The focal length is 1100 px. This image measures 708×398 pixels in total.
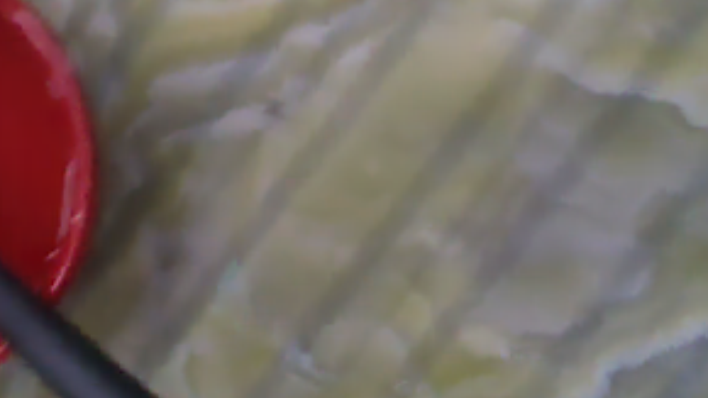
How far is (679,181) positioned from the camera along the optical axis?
410 millimetres

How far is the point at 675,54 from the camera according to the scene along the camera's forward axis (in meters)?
0.41

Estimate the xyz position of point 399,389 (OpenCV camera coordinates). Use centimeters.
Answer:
(1.7, 7.1, 41.2)

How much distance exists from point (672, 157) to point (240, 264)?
6.47 inches

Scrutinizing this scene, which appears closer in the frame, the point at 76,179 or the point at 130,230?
the point at 76,179

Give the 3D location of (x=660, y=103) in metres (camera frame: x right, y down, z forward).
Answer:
(0.112, -0.035, 0.409)

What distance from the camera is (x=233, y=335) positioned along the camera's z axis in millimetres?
410

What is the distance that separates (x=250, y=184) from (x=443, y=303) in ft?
0.28

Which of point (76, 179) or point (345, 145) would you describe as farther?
point (345, 145)

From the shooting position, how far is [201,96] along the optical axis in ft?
1.33

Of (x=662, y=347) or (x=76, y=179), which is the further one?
(x=662, y=347)

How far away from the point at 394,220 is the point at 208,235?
0.07 m

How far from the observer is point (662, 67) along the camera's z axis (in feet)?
1.34

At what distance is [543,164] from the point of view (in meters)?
0.41

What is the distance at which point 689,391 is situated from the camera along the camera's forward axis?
0.41m

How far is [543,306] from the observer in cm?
41.1

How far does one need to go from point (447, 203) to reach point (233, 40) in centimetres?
10.0

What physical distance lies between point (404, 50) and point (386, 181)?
0.05 m

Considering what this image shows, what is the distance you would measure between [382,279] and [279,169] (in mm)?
56

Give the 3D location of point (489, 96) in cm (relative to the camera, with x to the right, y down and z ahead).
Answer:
(5.0, -3.8, 40.8)

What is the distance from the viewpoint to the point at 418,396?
16.23 inches
